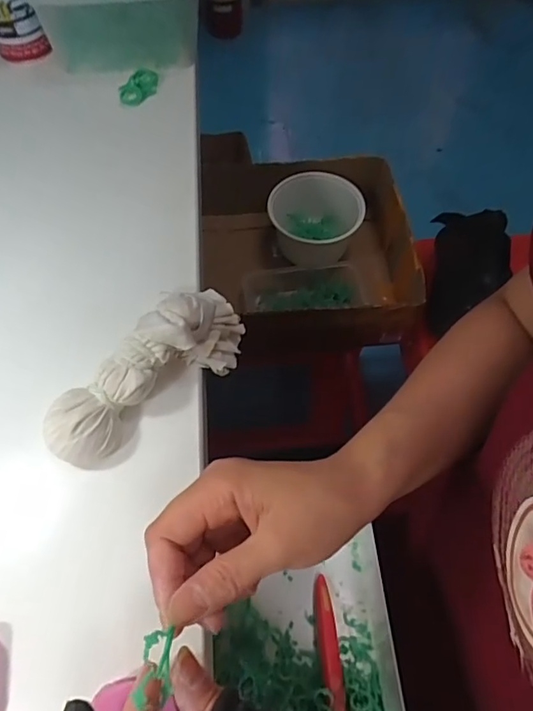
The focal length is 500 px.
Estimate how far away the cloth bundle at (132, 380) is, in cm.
36.0
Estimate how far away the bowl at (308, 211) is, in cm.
74.1
